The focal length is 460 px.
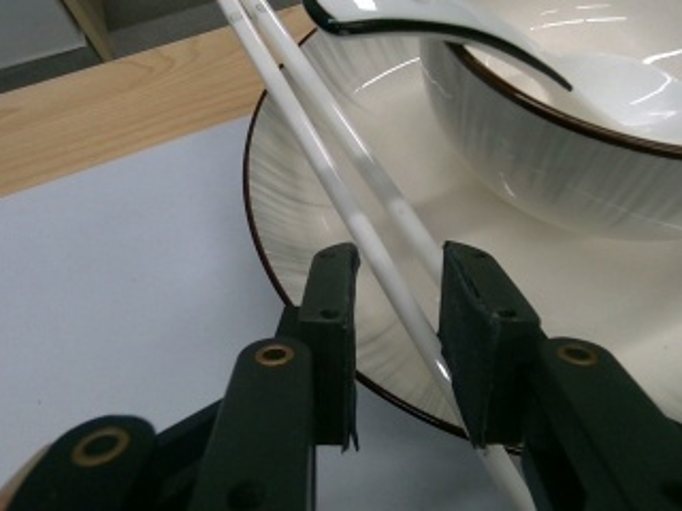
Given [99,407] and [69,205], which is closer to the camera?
[99,407]

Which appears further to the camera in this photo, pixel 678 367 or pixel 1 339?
pixel 1 339

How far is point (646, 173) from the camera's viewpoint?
85 mm

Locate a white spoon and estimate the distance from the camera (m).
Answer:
(636,90), 0.142 m

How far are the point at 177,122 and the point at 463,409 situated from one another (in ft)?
0.64

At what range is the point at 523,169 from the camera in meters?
0.10

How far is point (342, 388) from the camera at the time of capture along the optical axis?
0.07m

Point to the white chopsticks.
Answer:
(369, 228)

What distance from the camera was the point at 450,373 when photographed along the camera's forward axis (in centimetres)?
9.3

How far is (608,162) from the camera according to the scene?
86mm

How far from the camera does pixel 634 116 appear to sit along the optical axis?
0.14 m

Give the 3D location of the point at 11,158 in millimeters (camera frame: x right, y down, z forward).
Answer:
(-157, -46, 223)

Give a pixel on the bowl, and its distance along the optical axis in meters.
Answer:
(582,169), 0.091 meters

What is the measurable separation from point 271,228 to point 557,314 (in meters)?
0.09

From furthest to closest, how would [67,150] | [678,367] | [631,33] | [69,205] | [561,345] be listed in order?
[67,150]
[69,205]
[631,33]
[678,367]
[561,345]

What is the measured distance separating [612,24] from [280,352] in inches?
5.86

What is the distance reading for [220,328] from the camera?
0.488 ft

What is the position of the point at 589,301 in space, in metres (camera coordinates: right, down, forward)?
(0.073, 0.014, 0.135)

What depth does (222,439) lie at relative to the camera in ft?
0.18

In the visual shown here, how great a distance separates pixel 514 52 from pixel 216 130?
0.421ft
